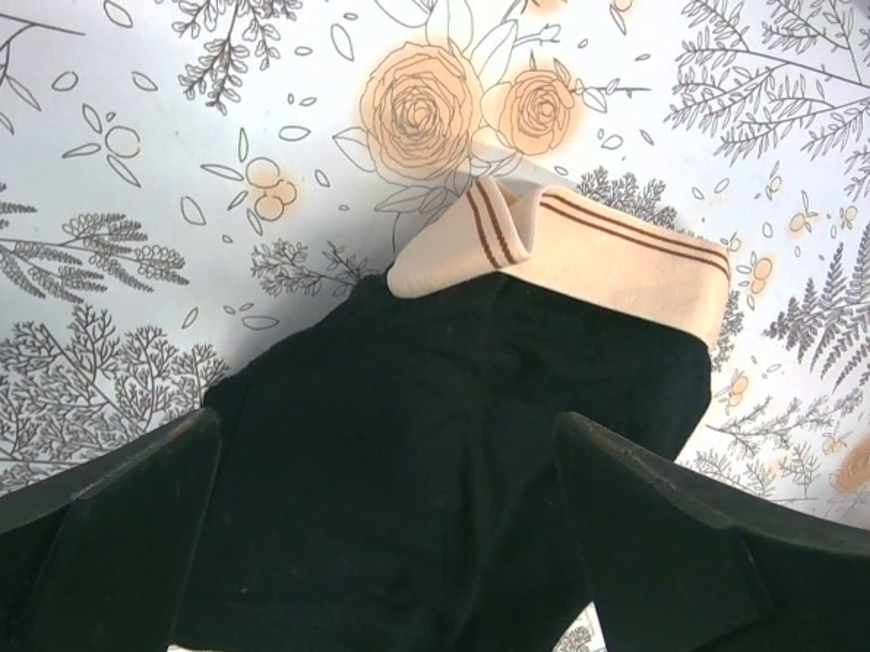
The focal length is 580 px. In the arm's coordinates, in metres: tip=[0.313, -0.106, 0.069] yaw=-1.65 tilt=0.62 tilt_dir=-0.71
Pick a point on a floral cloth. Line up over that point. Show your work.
Floral cloth: at (173, 179)
Where the gripper would land: (336, 366)
Gap right in the picture ≈ -0.042 m
Gap up in the picture ≈ 0.059 m
Picture right, in the arm's axes = (cos(yaw), sin(yaw)) = (cos(-1.65), sin(-1.65)) = (-0.079, -0.997)
Picture up, in the arm's axes = (-sin(yaw), cos(yaw)) = (0.997, -0.079)
Move = gap right × picture right + gap up × picture up = -0.042 × (-0.079, -0.997) + 0.059 × (0.997, -0.079) = (0.062, 0.037) m
New position = tip + move = (0.313, -0.106) + (0.062, 0.037) = (0.375, -0.069) m
Distance to move = √(0.062² + 0.037²) = 0.072 m
Lined up before moving (within 0.02 m)? 0.072 ≥ 0.02, so no
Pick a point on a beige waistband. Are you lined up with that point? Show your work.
Beige waistband: at (556, 240)
Where the gripper would land: (336, 366)
Gap right in the picture ≈ 0.079 m
Gap up in the picture ≈ 0.035 m
Picture right, in the arm's axes = (cos(yaw), sin(yaw)) = (cos(-1.65), sin(-1.65)) = (-0.079, -0.997)
Picture up, in the arm's axes = (-sin(yaw), cos(yaw)) = (0.997, -0.079)
Move = gap right × picture right + gap up × picture up = 0.079 × (-0.079, -0.997) + 0.035 × (0.997, -0.079) = (0.029, -0.082) m
New position = tip + move = (0.313, -0.106) + (0.029, -0.082) = (0.342, -0.188) m
Distance to move = √(0.029² + (-0.082)²) = 0.087 m
Lined up (within 0.02 m)? 0.087 ≥ 0.02, so no
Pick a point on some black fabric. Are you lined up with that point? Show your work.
Black fabric: at (388, 537)
Where the gripper would land: (336, 366)
Gap right in the picture ≈ 0.018 m
Gap up in the picture ≈ -0.074 m
Picture right, in the arm's axes = (cos(yaw), sin(yaw)) = (cos(-1.65), sin(-1.65)) = (-0.079, -0.997)
Picture up, in the arm's axes = (-sin(yaw), cos(yaw)) = (0.997, -0.079)
Move = gap right × picture right + gap up × picture up = 0.018 × (-0.079, -0.997) + (-0.074) × (0.997, -0.079) = (-0.075, -0.012) m
New position = tip + move = (0.313, -0.106) + (-0.075, -0.012) = (0.238, -0.118) m
Distance to move = √((-0.075)² + (-0.012)²) = 0.076 m
Lined up (within 0.02 m)? 0.076 ≥ 0.02, so no
